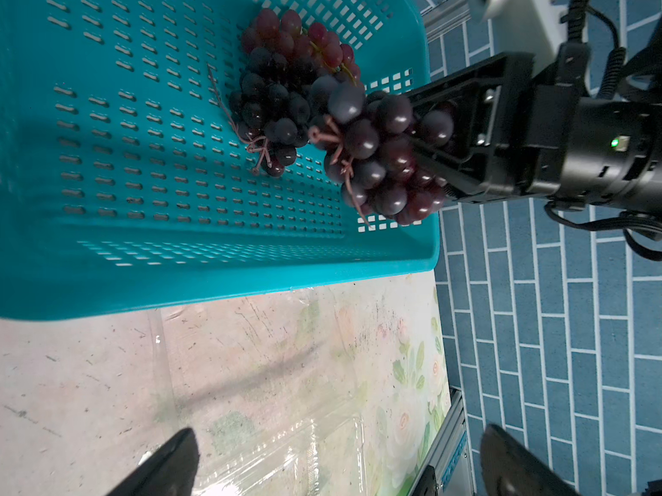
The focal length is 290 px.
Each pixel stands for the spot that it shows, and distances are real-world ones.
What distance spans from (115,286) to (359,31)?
0.345 meters

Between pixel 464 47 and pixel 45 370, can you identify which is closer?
pixel 45 370

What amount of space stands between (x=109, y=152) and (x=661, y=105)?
312 millimetres

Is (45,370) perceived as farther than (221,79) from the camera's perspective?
No

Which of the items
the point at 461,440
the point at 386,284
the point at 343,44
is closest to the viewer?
the point at 343,44

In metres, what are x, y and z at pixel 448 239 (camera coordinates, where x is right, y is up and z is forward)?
(0.261, 0.015, 0.634)

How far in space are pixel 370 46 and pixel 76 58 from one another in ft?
0.918

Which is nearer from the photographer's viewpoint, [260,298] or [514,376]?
[260,298]

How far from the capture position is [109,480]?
17.3cm

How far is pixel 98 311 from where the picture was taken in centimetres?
9.6

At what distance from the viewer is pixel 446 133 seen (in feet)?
0.529

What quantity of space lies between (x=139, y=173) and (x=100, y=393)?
135 mm

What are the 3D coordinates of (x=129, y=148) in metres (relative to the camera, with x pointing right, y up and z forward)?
(-0.134, 0.061, 0.200)

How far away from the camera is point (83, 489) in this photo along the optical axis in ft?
0.536

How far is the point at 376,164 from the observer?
0.536 feet

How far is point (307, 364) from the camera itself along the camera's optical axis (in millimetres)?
301

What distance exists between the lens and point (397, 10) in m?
0.317

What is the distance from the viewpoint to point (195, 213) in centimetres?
22.7

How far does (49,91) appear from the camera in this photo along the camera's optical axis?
17.3cm

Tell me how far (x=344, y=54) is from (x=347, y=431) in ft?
1.303

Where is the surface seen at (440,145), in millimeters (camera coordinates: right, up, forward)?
(62, 53, 164)

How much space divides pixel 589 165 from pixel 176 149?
0.258 metres

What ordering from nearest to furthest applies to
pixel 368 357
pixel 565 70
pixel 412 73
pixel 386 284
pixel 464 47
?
pixel 565 70 → pixel 412 73 → pixel 368 357 → pixel 386 284 → pixel 464 47
